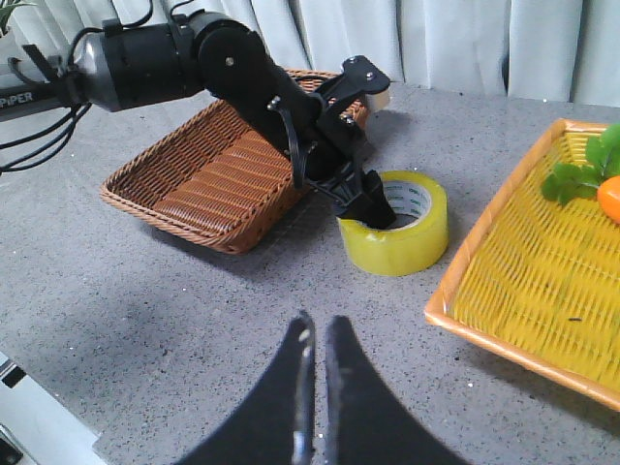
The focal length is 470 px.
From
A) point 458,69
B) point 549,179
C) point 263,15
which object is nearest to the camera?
point 549,179

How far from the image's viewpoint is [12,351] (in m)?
0.515

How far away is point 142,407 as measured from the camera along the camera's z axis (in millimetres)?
425

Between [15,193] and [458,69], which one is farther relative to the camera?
[15,193]

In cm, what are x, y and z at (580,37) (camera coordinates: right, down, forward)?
(32.6, -22.6, 58.5)

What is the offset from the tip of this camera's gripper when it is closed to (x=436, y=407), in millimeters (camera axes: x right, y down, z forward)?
(93, 110, 250)

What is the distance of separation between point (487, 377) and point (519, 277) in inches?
3.75

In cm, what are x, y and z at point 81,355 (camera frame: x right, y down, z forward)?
(-23.7, 13.5, 48.8)

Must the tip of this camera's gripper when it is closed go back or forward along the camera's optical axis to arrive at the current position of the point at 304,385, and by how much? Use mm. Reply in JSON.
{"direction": "back", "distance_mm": 35}

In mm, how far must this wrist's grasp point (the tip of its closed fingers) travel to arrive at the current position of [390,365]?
305

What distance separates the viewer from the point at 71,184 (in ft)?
2.509

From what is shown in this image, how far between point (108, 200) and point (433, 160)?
40.4 cm

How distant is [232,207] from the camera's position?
1.973ft

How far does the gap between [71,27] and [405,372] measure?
4.112ft

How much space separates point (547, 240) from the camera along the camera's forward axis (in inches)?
17.51

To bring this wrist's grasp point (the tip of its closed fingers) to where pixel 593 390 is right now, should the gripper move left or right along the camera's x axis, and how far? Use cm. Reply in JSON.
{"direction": "right", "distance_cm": 16.3}

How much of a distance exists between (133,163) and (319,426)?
58.8cm

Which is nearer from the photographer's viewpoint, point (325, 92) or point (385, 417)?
point (385, 417)

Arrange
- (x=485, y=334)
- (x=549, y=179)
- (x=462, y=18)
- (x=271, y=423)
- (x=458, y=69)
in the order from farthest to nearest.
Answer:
1. (x=458, y=69)
2. (x=462, y=18)
3. (x=549, y=179)
4. (x=485, y=334)
5. (x=271, y=423)

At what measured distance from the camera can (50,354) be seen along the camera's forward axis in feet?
1.636

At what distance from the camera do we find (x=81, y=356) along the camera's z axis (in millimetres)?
485

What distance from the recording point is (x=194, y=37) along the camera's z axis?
0.342 m

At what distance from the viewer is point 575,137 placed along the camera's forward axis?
1.591 feet

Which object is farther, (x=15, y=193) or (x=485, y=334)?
(x=15, y=193)

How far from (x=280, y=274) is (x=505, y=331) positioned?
22.9cm

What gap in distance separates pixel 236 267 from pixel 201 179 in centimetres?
18.6

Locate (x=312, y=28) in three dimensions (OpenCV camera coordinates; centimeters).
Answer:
(-0.3, -32.6, 80.1)
